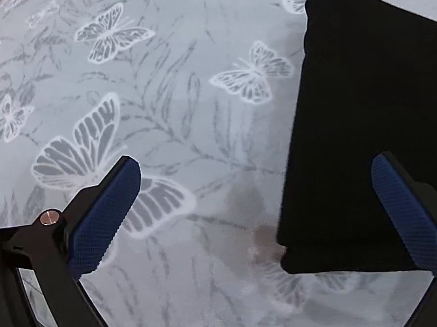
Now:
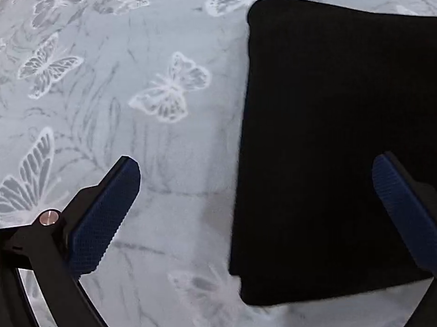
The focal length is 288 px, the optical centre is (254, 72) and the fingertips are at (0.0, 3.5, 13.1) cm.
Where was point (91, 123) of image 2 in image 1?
[166, 95]
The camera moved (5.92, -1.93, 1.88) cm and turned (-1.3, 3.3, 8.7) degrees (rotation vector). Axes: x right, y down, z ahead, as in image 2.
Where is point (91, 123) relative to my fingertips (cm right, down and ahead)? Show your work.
Same point in image 1: (166, 95)
Lens distortion: too large to triangulate
Depth by eye ≈ 23.2 cm
Right of the camera ≈ -15.1 cm
Down from the camera ≈ 4.8 cm
Offset = (right, down, depth) − fingertips = (-15.1, 4.8, 23.2) − (0.0, 3.5, 13.1) = (-15.1, 1.3, 10.1) cm
Between the fingers? no
